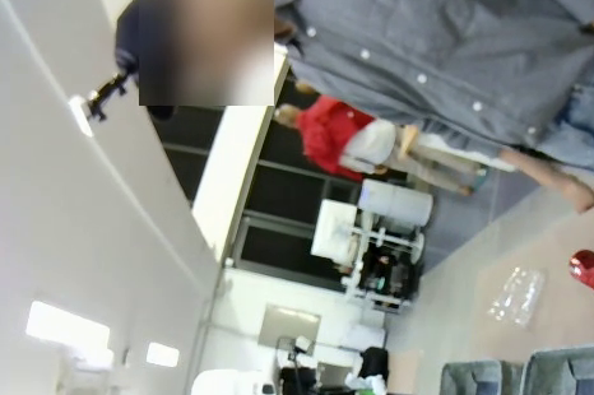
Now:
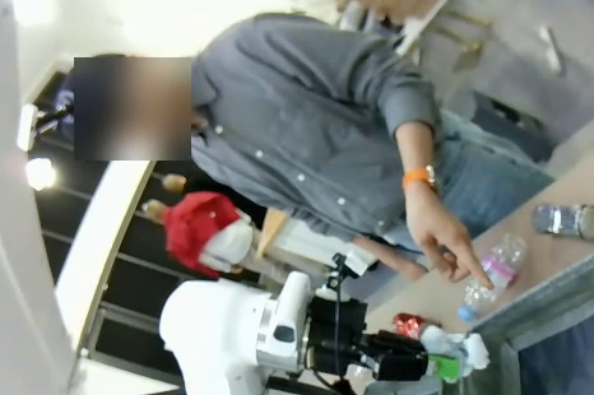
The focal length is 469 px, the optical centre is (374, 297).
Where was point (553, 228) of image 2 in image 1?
out of view
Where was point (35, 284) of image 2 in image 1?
[163, 204]
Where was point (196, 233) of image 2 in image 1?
[334, 135]
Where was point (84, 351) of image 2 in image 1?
[229, 260]
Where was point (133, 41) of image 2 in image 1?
out of view
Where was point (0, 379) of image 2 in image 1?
[132, 303]
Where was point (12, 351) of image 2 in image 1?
[144, 273]
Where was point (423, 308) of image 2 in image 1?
out of view
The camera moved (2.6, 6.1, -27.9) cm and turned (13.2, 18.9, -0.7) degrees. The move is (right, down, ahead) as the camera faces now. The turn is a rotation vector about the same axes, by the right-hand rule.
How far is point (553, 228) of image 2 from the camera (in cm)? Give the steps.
Match in image 1: out of view, so can't triangulate
Estimated depth ~ 65.0 cm
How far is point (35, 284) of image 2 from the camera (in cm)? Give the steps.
Match in image 1: (163, 204)
Lens distortion: too large to triangulate
Estimated depth ~ 307.7 cm
